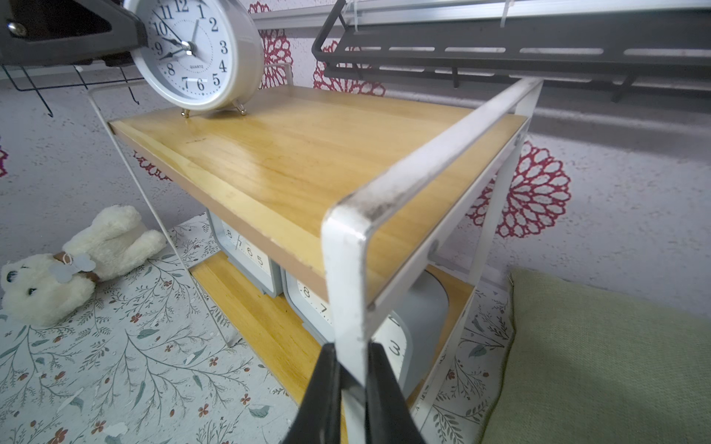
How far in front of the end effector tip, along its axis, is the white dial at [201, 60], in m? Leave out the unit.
0.162
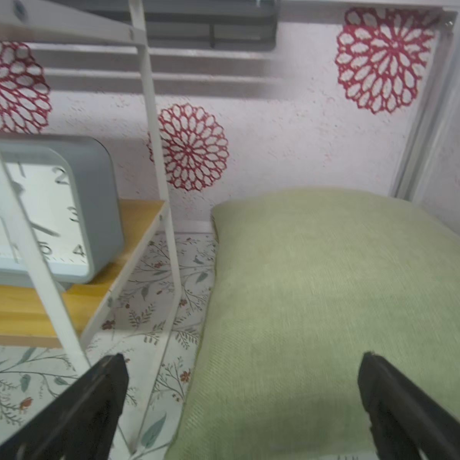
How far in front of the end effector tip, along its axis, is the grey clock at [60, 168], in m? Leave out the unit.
0.101
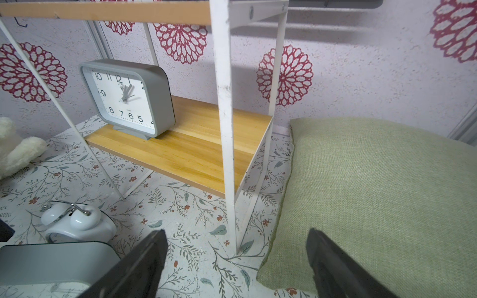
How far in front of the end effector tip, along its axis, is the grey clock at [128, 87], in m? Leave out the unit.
0.199
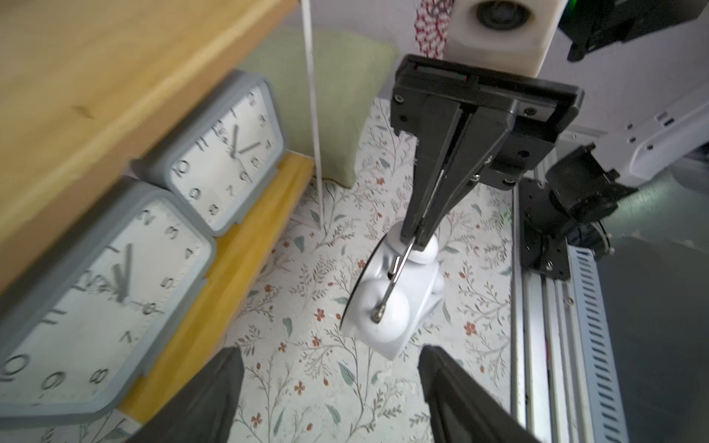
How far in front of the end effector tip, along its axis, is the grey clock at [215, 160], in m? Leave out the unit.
0.148
